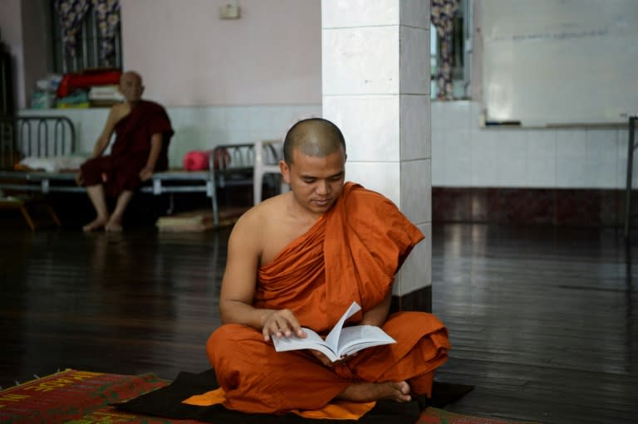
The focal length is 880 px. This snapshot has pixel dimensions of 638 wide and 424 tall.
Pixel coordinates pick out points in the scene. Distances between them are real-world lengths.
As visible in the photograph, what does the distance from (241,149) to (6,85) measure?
2.67 meters

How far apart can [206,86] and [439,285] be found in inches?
176

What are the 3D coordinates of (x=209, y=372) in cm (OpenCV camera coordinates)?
(-38, 57, 308)

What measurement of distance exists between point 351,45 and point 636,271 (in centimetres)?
269

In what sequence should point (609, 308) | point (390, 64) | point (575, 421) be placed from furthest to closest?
point (609, 308) > point (390, 64) > point (575, 421)

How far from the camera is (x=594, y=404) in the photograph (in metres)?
2.77

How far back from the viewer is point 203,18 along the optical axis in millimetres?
8555

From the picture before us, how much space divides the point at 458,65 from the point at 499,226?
1.52 m

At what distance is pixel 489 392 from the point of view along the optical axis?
293 cm

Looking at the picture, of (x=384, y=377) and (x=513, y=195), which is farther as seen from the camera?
(x=513, y=195)

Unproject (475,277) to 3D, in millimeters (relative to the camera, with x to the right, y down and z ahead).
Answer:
(900, 377, 5047)

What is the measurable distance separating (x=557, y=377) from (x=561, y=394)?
0.20 m

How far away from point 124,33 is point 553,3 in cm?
425

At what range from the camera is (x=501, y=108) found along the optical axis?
24.6ft

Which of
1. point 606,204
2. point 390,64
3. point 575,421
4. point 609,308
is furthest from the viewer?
point 606,204

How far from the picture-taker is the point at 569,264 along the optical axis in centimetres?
542

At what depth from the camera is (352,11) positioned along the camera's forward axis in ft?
10.7

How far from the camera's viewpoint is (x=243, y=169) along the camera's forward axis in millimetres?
7844

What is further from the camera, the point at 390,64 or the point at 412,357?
the point at 390,64

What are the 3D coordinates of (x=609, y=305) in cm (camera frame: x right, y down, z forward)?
(139, 45, 421)

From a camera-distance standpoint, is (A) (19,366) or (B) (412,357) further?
(A) (19,366)

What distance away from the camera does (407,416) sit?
2.54m

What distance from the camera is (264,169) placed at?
7.42 metres
